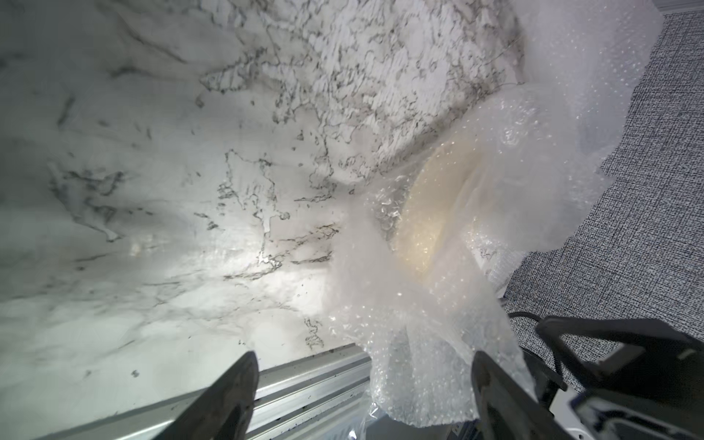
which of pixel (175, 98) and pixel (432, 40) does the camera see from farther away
Pixel (432, 40)
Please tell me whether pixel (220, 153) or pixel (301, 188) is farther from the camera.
Pixel (301, 188)
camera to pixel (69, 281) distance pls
9.5 centimetres
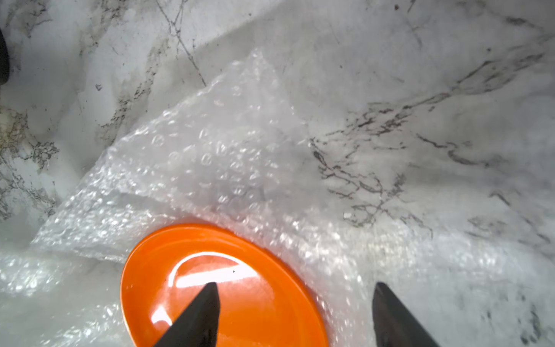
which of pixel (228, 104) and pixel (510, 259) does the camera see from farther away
Pixel (228, 104)
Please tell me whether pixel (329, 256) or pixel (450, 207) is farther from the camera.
Pixel (329, 256)
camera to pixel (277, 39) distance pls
12.9 centimetres
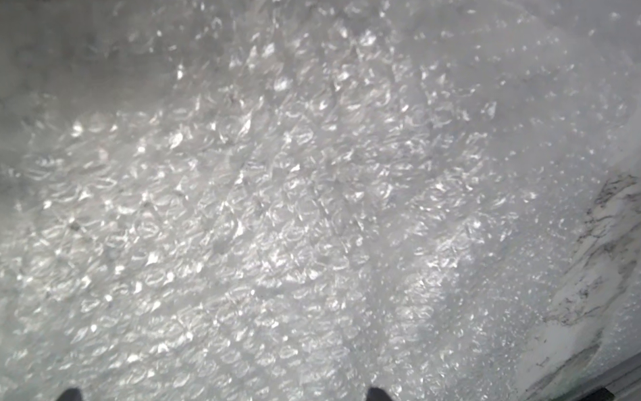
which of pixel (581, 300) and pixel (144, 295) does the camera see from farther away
Pixel (581, 300)
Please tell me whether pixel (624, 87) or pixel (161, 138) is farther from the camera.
Pixel (624, 87)
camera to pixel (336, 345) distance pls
22.0 centimetres
